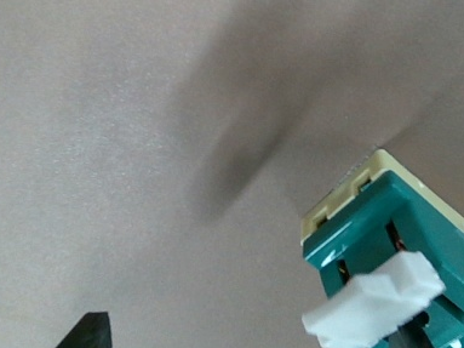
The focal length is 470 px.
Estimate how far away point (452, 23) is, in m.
0.15
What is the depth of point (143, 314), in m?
0.21
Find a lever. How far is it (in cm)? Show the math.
Position in the image: (374, 306)
Opposite edges: (319, 346), (429, 262)
Size in pixels = √((429 - 319)² + (346 - 262)²) = 138 px
Physical size ≈ 4.0 cm
Depth = focal length × physical size / size in pixels = 470 × 4.0 / 138 = 13.6 cm
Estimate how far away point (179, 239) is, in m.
0.19
